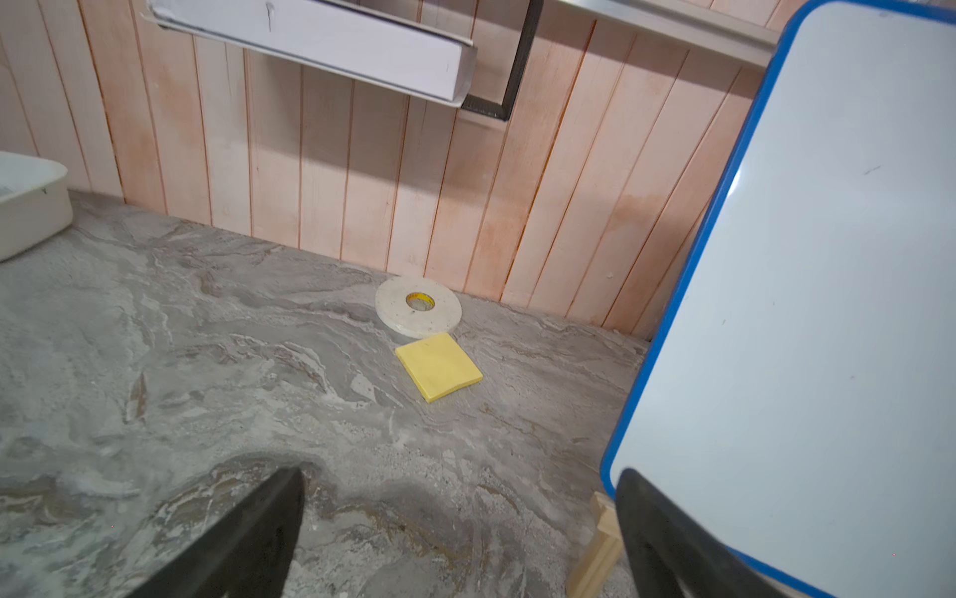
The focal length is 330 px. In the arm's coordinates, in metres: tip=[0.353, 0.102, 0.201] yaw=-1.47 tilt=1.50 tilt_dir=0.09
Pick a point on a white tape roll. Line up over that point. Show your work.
White tape roll: at (436, 316)
Where the gripper would land: below the image
Gap right in the image ~ 0.000 m
Gap up in the image ~ 0.332 m
Image right, in the arm's axes = (cos(yaw), sin(yaw)) = (cos(-1.47), sin(-1.47)) = (0.101, -0.995)
Image up, in the arm's axes = (-sin(yaw), cos(yaw)) = (0.995, 0.101)
Move = gap right * image right + gap up * image up = 0.000 * (0.101, -0.995) + 0.332 * (0.995, 0.101) = (0.330, 0.034) m
Goal = tip + move = (0.353, 0.102) + (0.330, 0.034) = (0.683, 0.136) m
Length of the move = sqrt(0.330**2 + 0.034**2) = 0.332 m
Lined up to begin with (within 0.02 m)? 0.332 >= 0.02, so no
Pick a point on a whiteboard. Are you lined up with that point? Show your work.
Whiteboard: at (788, 422)
Where the gripper would land: below the image
Gap right in the image ~ 0.206 m
Gap up in the image ~ 0.081 m
Image right, in the arm's axes = (cos(yaw), sin(yaw)) = (cos(-1.47), sin(-1.47)) = (0.101, -0.995)
Image up, in the arm's axes = (-sin(yaw), cos(yaw)) = (0.995, 0.101)
Move = gap right * image right + gap up * image up = 0.206 * (0.101, -0.995) + 0.081 * (0.995, 0.101) = (0.101, -0.197) m
Goal = tip + move = (0.353, 0.102) + (0.101, -0.197) = (0.454, -0.095) m
Length of the move = sqrt(0.101**2 + (-0.197)**2) = 0.221 m
Lined up (within 0.02 m)? 0.221 >= 0.02, so no
